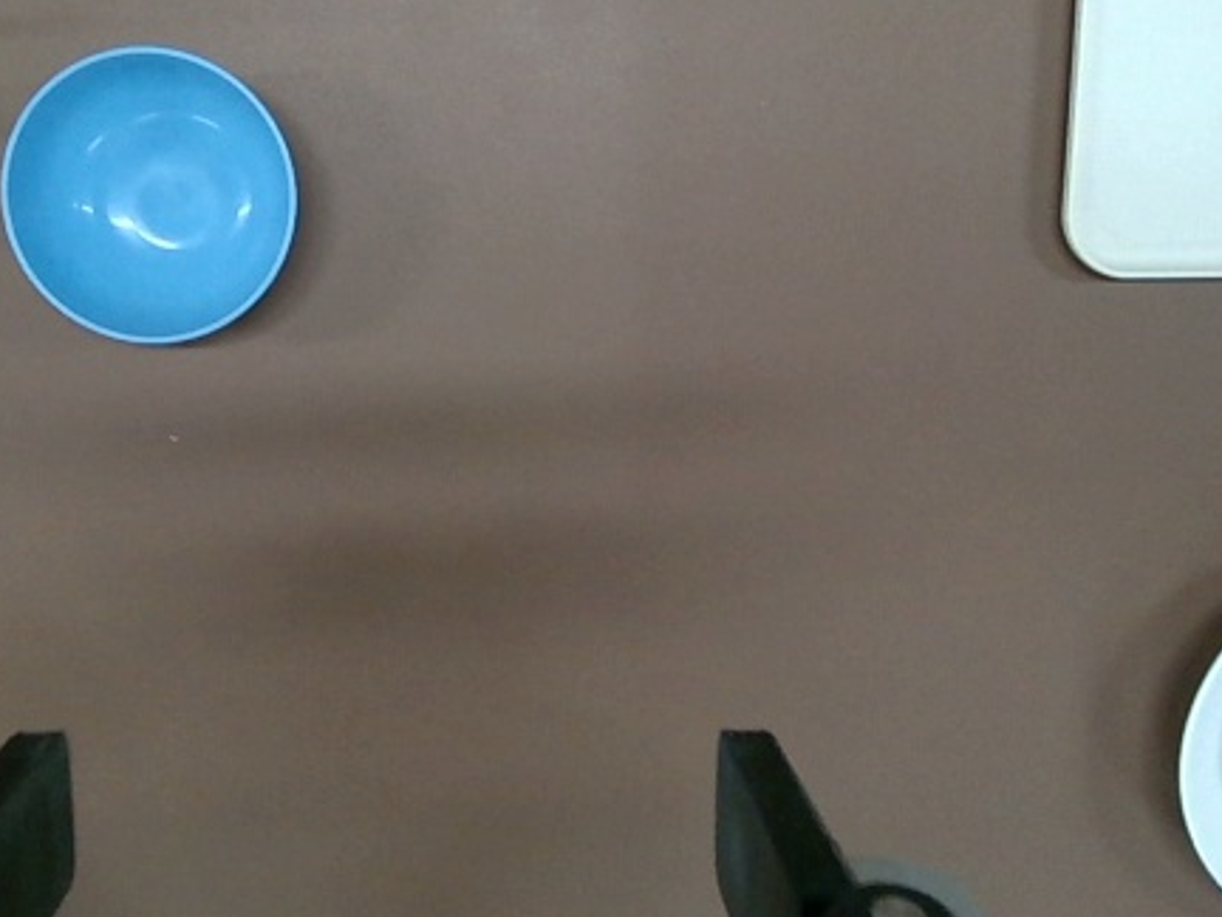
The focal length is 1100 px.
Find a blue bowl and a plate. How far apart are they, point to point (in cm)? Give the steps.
Blue bowl: pixel (148, 179), depth ≈ 54.0 cm
Plate: pixel (1214, 117), depth ≈ 55.7 cm
Gap across the image ≈ 54.2 cm
Depth gap = 55.7 - 54.0 = 1.7 cm
Total distance = √(gap across the image² + depth gap²) = √(54.2² + 1.7²) = 54.2 cm
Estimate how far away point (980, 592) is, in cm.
59.0
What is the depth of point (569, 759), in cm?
59.8
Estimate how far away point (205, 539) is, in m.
0.579
